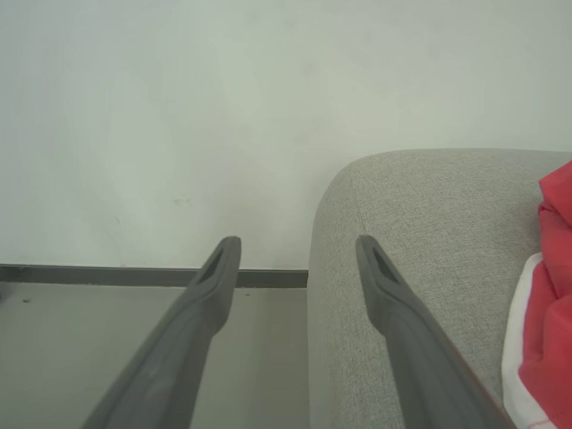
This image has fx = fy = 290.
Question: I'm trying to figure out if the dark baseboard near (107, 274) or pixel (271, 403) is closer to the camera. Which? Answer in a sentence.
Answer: When the dark baseboard near (107, 274) and pixel (271, 403) are compared by distance to the camera, the closer is pixel (271, 403).

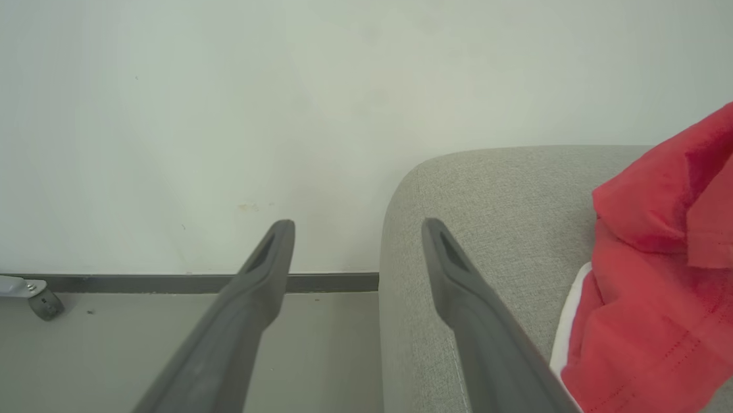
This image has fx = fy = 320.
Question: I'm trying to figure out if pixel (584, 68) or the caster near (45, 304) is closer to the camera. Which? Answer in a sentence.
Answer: When pixel (584, 68) and the caster near (45, 304) are compared by distance to the camera, the closer is pixel (584, 68).

